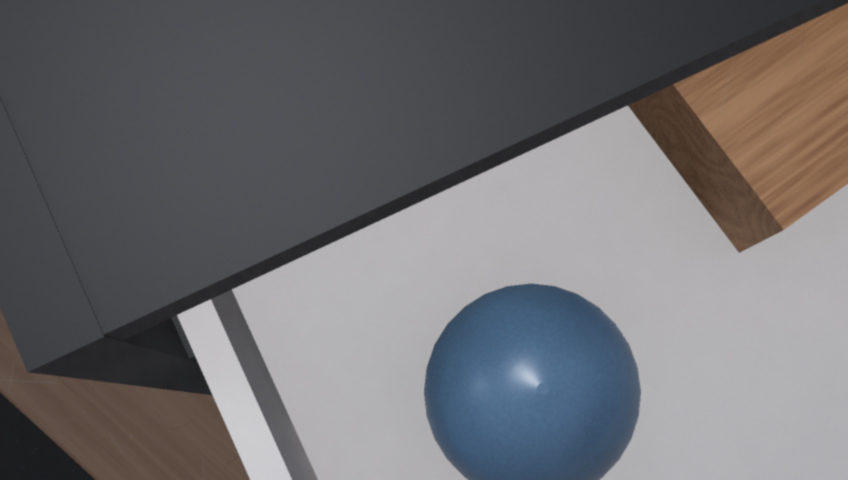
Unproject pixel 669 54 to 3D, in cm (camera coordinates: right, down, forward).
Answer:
(4.9, -3.7, 23.9)

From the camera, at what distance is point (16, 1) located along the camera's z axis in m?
0.239

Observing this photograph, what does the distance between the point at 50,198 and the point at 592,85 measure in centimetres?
10.9

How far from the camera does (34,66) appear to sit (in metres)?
0.237

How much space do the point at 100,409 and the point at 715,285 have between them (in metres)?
0.456

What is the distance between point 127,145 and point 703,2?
118 millimetres

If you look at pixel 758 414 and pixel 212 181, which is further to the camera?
pixel 758 414

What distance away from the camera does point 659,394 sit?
315mm

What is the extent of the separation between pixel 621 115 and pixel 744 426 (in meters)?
0.089

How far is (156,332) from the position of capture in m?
0.287

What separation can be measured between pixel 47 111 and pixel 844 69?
183mm

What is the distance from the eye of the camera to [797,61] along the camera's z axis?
0.288 metres

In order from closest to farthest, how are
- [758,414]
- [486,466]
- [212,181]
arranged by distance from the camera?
[212,181], [486,466], [758,414]

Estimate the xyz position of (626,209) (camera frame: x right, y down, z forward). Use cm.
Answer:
(5.4, -0.8, 32.2)

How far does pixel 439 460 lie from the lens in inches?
12.26

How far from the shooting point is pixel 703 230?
321mm

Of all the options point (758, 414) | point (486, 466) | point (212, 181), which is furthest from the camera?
point (758, 414)

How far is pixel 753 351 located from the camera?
12.46 inches

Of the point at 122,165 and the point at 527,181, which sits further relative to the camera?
the point at 527,181

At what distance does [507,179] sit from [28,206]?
13.4 centimetres

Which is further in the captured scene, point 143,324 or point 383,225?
point 383,225

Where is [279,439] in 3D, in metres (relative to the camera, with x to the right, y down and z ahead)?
(-0.032, 0.044, 0.267)

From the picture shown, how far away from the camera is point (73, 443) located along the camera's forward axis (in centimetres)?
68.0
